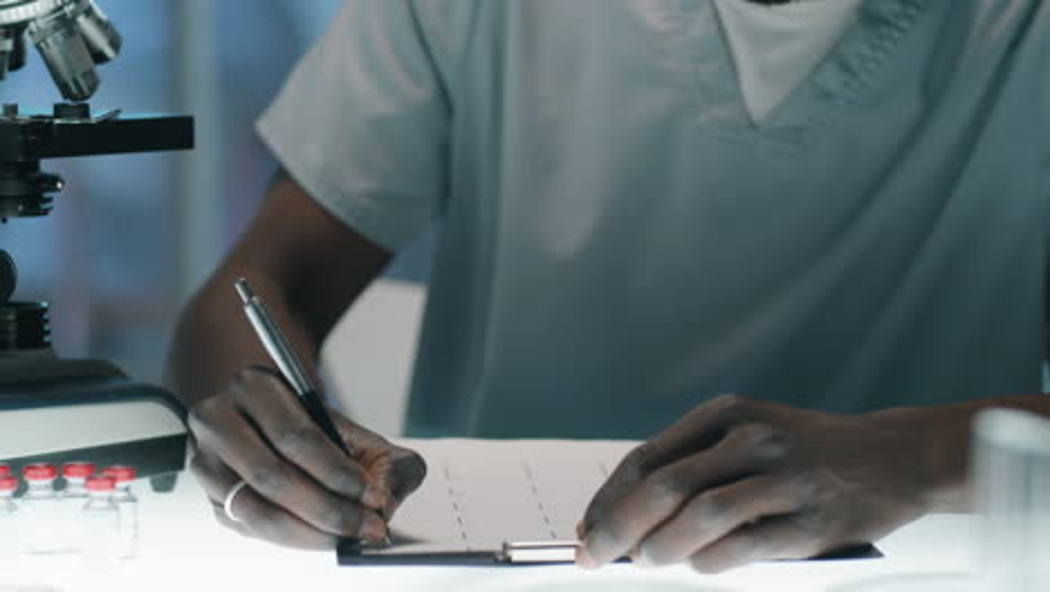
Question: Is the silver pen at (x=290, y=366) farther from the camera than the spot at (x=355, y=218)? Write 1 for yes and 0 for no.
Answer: 0

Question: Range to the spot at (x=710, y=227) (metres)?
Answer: 1.275 m from the camera.

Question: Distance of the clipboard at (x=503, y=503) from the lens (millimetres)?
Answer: 975 mm from the camera.

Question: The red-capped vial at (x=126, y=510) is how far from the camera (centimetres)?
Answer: Looks like 94.7 cm.

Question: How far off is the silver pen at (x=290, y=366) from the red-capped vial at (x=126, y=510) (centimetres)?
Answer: roughly 9.0 cm

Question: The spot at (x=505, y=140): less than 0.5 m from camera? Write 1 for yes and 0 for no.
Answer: 0

